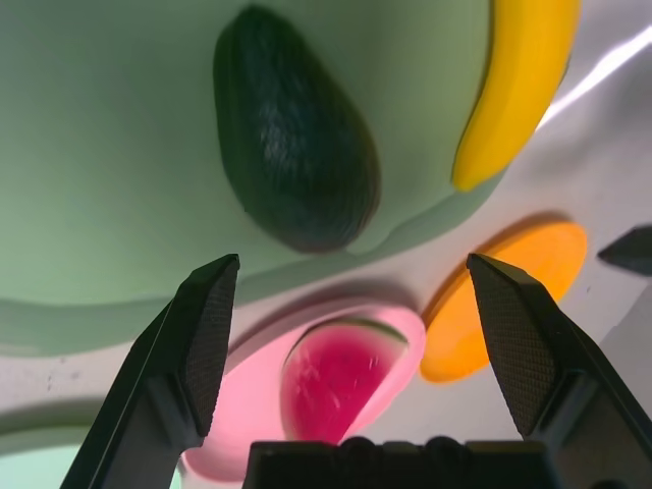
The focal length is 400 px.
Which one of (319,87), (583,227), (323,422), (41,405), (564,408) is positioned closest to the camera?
(564,408)

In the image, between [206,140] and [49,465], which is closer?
[206,140]

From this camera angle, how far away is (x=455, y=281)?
315mm

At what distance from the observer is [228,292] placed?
0.387 feet

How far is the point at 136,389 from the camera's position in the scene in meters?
0.08

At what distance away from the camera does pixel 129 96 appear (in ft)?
0.48

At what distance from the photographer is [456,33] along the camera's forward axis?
0.620 ft

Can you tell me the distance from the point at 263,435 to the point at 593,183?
332 millimetres

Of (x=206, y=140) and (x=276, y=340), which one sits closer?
(x=206, y=140)

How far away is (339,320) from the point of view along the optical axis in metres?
0.27

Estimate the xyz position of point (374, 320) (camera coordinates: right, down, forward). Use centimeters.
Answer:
(3.9, 5.5, 28.7)

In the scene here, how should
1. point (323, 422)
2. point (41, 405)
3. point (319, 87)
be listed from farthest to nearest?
1. point (323, 422)
2. point (41, 405)
3. point (319, 87)

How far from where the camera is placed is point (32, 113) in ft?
0.45

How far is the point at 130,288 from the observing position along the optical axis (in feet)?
0.63

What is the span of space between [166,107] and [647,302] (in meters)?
0.73

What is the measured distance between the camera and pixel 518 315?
0.09m

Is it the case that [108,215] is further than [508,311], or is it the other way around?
[108,215]

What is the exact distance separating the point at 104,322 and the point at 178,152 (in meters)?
0.10

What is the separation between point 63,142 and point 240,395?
0.19 metres

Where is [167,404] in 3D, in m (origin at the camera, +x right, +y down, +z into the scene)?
(-0.032, 0.033, 0.083)

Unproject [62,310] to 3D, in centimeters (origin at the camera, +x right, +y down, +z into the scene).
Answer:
(-11.8, 3.0, 18.3)

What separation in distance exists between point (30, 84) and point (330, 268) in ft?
0.55

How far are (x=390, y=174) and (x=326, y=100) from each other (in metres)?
0.09
